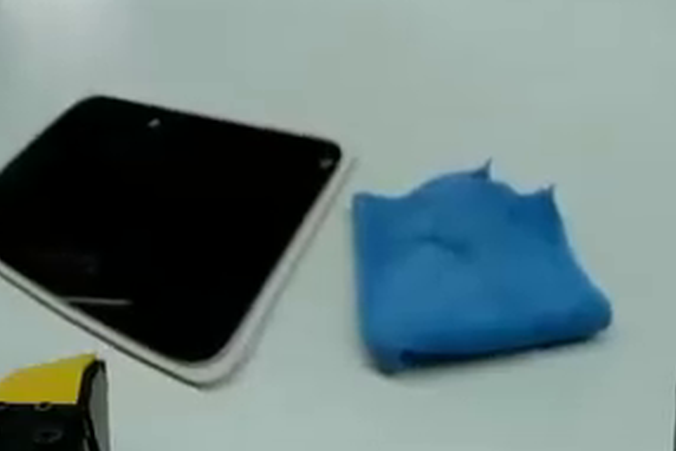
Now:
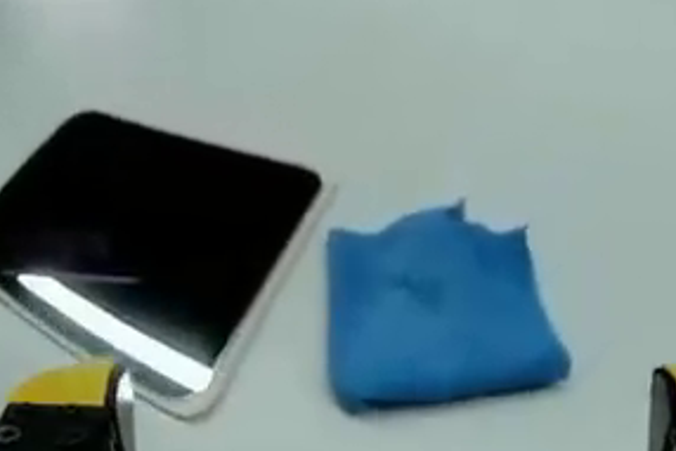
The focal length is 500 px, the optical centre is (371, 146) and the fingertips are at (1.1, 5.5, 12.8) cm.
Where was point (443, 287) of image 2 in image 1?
[475, 244]
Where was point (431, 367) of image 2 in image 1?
[468, 319]
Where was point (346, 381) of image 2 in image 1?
[380, 335]
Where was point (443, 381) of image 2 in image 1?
[481, 333]
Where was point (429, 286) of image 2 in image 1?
[460, 244]
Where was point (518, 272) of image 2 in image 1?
[548, 230]
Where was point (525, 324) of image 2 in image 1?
[561, 278]
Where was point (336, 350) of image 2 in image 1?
[368, 307]
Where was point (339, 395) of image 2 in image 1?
[371, 351]
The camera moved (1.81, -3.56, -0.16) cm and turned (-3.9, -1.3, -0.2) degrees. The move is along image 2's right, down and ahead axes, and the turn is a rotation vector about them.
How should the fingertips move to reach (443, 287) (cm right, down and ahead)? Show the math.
Match in image 1: (475, 244)
Lens distortion: small
Without the rotation = (475, 244) rotated by (3.9, 1.3, 0.2) degrees = (485, 210)
Shift in y = 210 - 287 = -77 px
Pixels from centre = 210 - 146 = 64 px
Depth = (focal length × move down - pixels from centre × move ahead) / shift = (500 × (-3.56) - 64 × (-0.16)) / (-77) = (-1780 - (-10.24)) / (-77) = -1769.76 / (-77) = 23.0 cm
Right of the camera ≈ 3.5 cm
Down from the camera ≈ 6.7 cm
From the fingertips = (right, down, depth) - fingertips = (3.5, 6.7, 23.0) - (1.1, 5.5, 12.8) = (2.4, 1.2, 10.2) cm
Between the fingers? no
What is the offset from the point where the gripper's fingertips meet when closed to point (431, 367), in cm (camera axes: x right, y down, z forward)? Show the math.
Match in image 1: (468, 319)
Lens distortion: too large to triangulate
Estimated depth ≈ 18.9 cm
Right of the camera ≈ 2.4 cm
Down from the camera ≈ 9.0 cm
From the fingertips = (right, down, depth) - fingertips = (2.4, 9.0, 18.9) - (1.1, 5.5, 12.8) = (1.3, 3.5, 6.1) cm
Between the fingers? no
